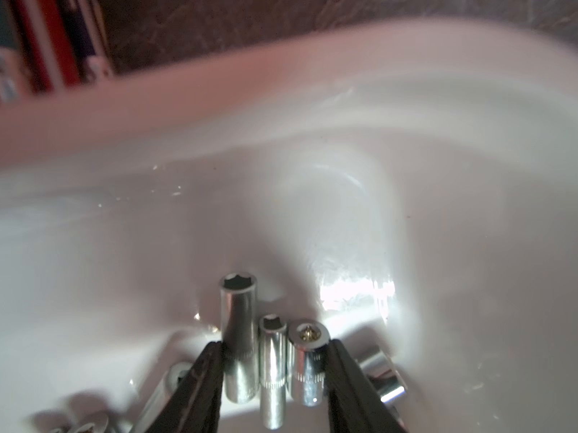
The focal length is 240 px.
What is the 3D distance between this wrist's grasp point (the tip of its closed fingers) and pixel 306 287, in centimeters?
2.6

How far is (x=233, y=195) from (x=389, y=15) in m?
0.078

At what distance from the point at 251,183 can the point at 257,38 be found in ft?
0.147

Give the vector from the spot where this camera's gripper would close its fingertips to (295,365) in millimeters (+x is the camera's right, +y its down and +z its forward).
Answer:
(8, 5, 1)

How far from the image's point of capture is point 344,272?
0.104m

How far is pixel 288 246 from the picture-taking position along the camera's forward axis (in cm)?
9.8

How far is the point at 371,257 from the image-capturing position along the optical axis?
10.3 centimetres

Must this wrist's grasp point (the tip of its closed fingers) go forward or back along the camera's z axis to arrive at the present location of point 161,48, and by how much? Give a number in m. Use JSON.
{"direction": "back", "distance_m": 0.019}

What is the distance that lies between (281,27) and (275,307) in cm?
9.8

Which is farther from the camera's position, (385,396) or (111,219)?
(385,396)

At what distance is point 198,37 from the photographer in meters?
0.077

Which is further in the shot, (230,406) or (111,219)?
(230,406)

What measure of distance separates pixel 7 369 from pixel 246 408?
103 mm

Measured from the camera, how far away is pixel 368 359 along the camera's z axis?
0.371 feet

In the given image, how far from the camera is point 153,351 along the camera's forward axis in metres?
0.102

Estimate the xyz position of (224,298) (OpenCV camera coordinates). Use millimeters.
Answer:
(-25, 29, 91)

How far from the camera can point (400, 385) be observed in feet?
0.365

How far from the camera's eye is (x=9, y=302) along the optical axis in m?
0.088

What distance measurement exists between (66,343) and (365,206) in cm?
13.3

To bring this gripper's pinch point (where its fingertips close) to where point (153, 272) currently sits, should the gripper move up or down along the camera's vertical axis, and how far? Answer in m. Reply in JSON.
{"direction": "up", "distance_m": 0.029}

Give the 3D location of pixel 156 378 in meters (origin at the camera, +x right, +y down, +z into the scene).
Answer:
(-0.059, 0.068, 0.105)

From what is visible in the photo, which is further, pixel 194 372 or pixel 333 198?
pixel 333 198

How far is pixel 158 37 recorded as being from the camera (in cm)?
7.5

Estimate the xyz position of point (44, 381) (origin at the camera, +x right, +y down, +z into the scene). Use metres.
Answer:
(-0.105, 0.067, 0.098)
